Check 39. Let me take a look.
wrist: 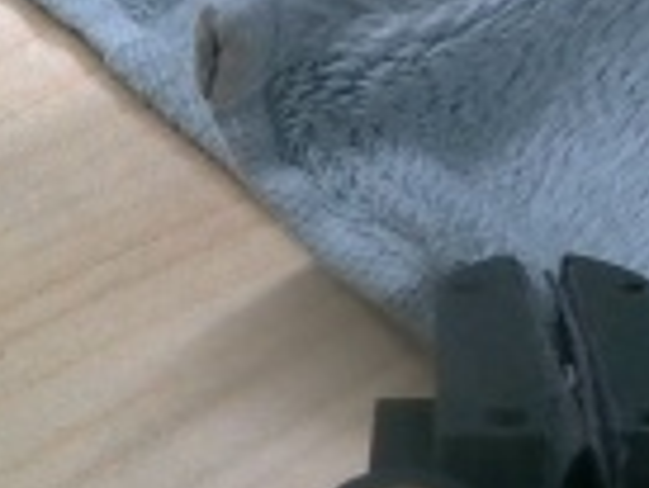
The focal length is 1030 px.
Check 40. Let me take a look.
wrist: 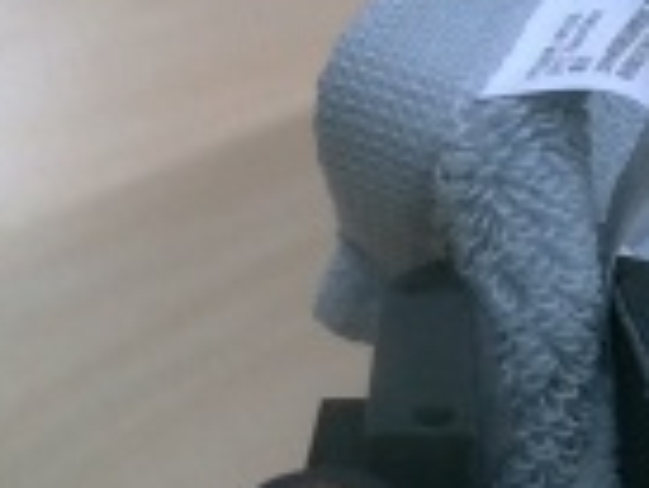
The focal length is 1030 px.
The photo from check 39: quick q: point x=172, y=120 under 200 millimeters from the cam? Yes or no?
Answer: yes
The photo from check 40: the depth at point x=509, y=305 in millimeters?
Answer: 96
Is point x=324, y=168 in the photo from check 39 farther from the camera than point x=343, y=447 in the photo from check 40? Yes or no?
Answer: yes
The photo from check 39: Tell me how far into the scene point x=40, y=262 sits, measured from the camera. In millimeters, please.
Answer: 130
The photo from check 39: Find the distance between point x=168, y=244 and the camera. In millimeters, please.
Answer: 133
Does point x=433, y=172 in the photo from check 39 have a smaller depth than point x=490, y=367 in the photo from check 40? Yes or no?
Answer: no
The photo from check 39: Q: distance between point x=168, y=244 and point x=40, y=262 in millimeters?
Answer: 15
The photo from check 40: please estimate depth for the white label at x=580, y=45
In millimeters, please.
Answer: 112
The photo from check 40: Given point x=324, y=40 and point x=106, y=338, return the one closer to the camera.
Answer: point x=106, y=338
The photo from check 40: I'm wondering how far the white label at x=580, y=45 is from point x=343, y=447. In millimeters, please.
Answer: 54
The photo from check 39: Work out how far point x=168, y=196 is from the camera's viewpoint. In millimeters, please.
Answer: 137
